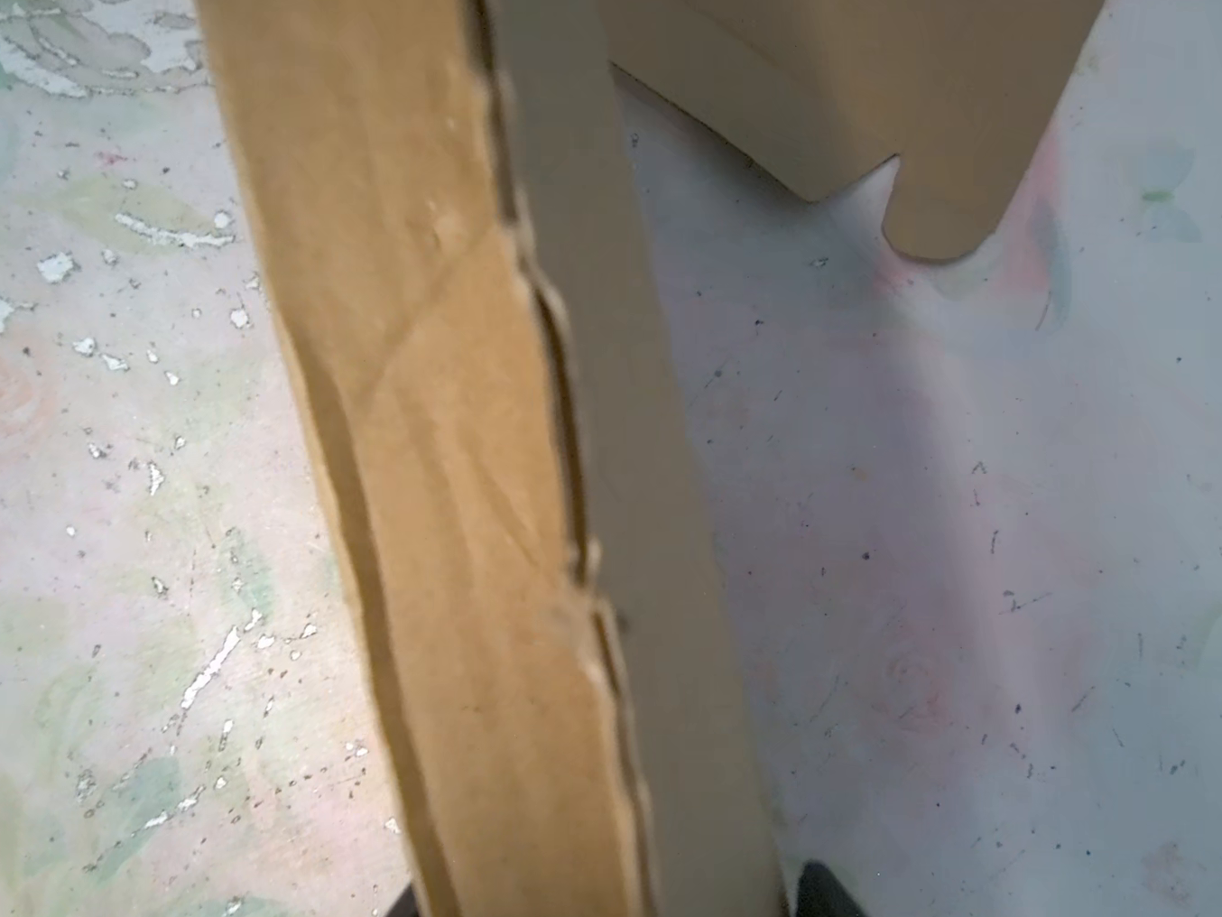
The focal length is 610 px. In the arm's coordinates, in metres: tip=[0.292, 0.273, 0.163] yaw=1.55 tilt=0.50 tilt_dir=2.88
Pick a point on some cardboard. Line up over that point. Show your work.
Cardboard: at (421, 108)
Going straight down, the gripper lands at: (556, 692)
Gap right in the picture: about -0.023 m
Gap up in the picture: about 0.091 m
Picture right, in the arm's axes = (cos(yaw), sin(yaw)) = (cos(1.55), sin(1.55)) = (0.021, 1.000)
Picture up, in the arm's axes = (-sin(yaw), cos(yaw)) = (-1.000, 0.021)
Move = gap right * picture right + gap up * picture up = -0.023 * (0.021, 1.000) + 0.091 * (-1.000, 0.021) = (-0.091, -0.021) m
New position = tip + move = (0.292, 0.273) + (-0.091, -0.021) = (0.201, 0.252) m
Distance to move = sqrt((-0.091)^2 + (-0.021)^2) = 0.093 m
Lined up before the move (within 0.02 m)? 0.093 >= 0.02, so no
